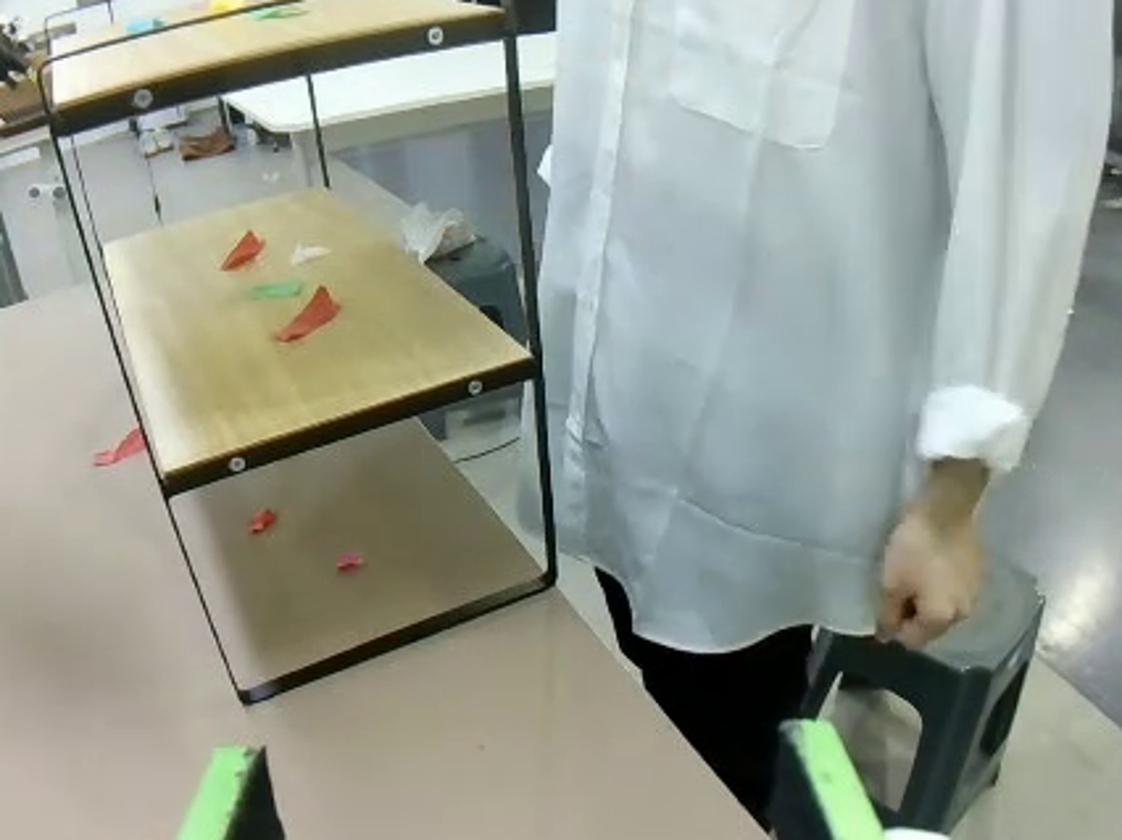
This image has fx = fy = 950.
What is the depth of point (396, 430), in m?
0.757
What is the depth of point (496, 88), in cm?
184.3
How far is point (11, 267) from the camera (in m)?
2.616
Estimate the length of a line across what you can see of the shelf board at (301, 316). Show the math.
Real span ~ 19.6 cm
Endpoints: (133, 371), (431, 274)
Span in the image = sqrt((431 - 133)**2 + (371 - 274)**2) = 313 px
